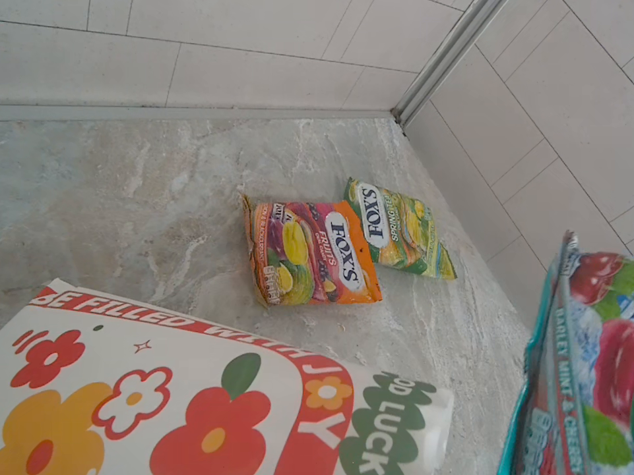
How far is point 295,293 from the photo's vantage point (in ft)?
1.614

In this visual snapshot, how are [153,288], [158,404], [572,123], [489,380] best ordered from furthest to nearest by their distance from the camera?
1. [572,123]
2. [489,380]
3. [153,288]
4. [158,404]

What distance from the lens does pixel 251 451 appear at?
6.60 inches

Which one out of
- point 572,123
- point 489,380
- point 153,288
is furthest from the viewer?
point 572,123

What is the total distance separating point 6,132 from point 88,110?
0.083 meters

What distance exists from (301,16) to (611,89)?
45.4cm

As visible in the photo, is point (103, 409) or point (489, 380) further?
point (489, 380)

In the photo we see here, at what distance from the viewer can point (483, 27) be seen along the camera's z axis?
0.749 metres

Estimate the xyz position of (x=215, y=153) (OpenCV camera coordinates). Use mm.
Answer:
(-124, -97, 572)

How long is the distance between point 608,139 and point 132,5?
0.642 meters

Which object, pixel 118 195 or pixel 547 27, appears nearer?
pixel 118 195

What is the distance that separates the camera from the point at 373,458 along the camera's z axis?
0.504 ft

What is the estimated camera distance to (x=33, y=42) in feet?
1.501

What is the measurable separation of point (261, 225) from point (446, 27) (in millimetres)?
493

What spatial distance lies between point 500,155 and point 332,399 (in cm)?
69.4

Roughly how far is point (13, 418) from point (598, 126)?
2.424 feet

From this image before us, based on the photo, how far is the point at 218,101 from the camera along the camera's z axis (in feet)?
2.093

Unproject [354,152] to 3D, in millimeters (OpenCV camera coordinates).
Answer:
(64, -127, 719)

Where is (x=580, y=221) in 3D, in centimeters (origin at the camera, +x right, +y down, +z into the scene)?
(42.4, -2.2, 67.2)

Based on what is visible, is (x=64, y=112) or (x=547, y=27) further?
(x=547, y=27)

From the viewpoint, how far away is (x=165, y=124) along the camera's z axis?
55.8cm

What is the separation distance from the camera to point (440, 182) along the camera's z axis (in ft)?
2.843

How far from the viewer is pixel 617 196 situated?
62.6 cm
